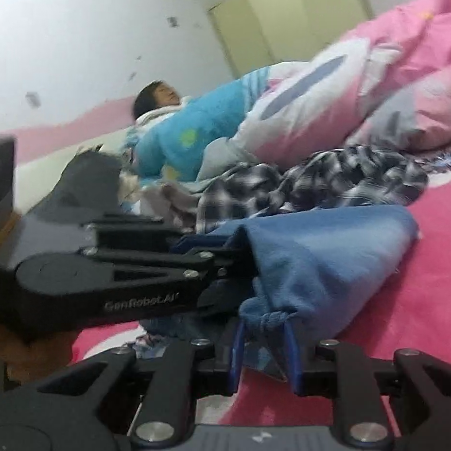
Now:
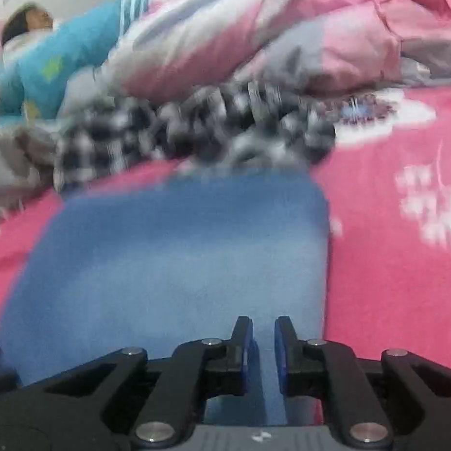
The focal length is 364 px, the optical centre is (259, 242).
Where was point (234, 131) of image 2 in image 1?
[348, 184]
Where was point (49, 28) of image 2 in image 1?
[180, 104]
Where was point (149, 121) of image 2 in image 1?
[278, 181]
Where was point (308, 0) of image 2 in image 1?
[401, 69]
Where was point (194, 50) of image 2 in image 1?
[312, 121]
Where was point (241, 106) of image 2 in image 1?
[352, 164]
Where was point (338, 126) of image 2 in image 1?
[431, 175]
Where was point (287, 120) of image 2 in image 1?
[389, 172]
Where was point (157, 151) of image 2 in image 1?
[286, 206]
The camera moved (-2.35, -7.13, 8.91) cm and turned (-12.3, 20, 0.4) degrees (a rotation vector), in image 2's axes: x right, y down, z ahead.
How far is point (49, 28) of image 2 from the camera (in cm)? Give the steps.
Match in image 1: (180, 104)
Lens distortion: too large to triangulate
Estimated depth ≈ 107.6 cm
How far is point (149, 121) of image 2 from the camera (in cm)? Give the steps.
Match in image 1: (278, 181)
Lens distortion: too large to triangulate
Estimated depth ≈ 62.0 cm
